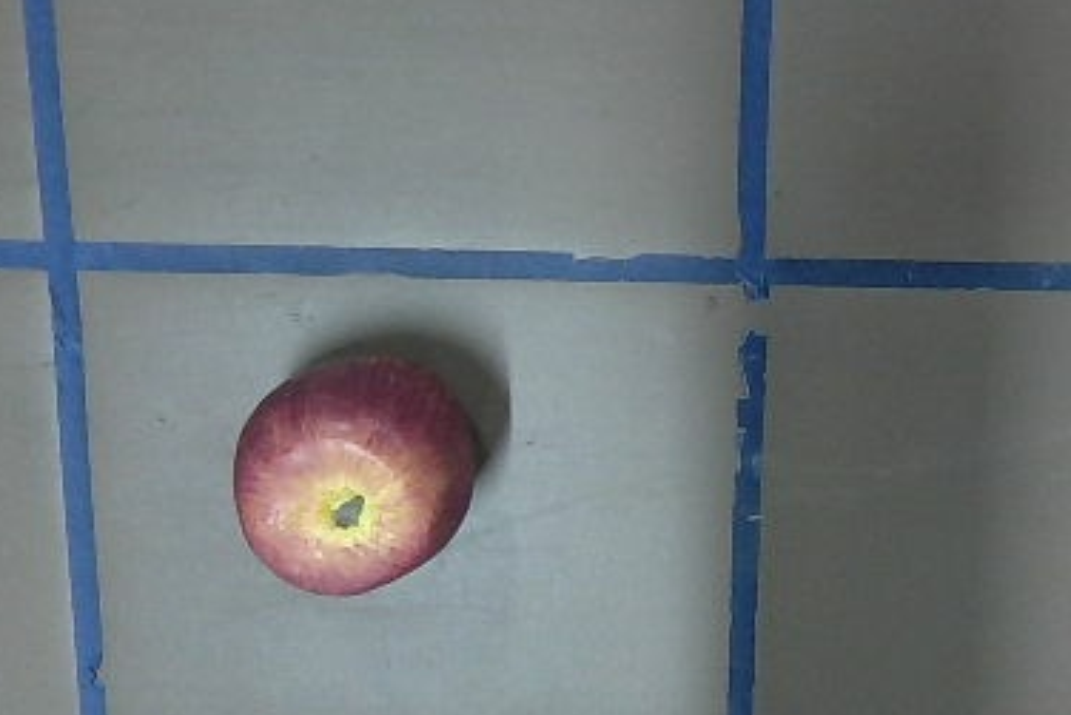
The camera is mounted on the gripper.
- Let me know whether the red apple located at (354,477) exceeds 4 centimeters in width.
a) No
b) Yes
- b) Yes
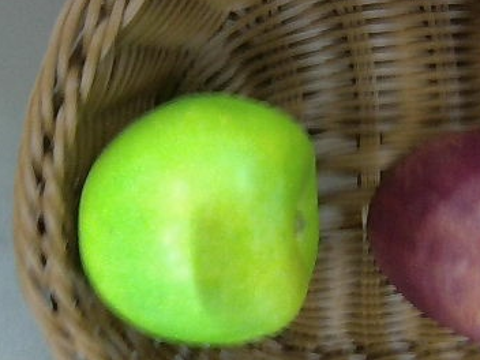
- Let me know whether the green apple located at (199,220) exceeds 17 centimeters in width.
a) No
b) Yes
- a) No
